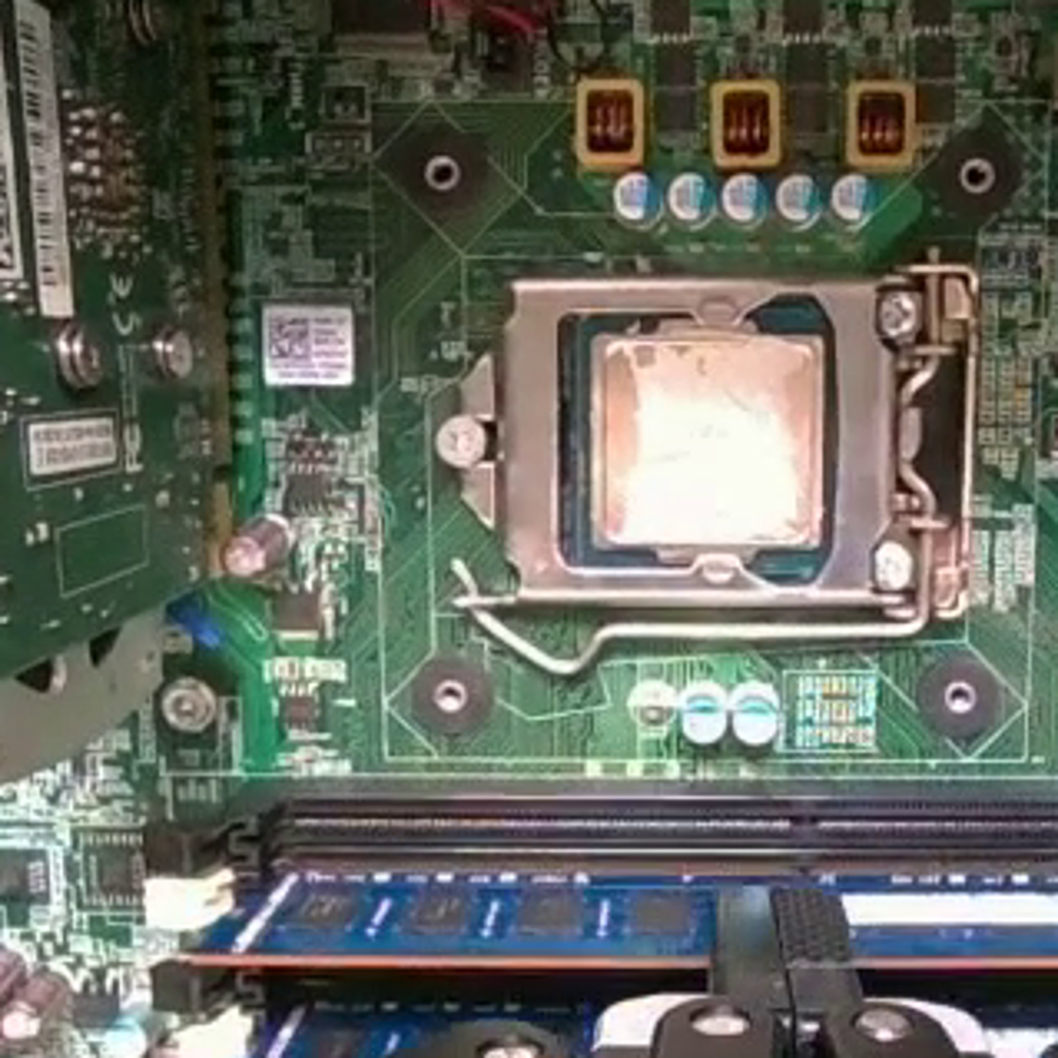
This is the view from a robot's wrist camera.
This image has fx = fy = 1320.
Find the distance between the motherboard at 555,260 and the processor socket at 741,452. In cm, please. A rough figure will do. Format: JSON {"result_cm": 4}
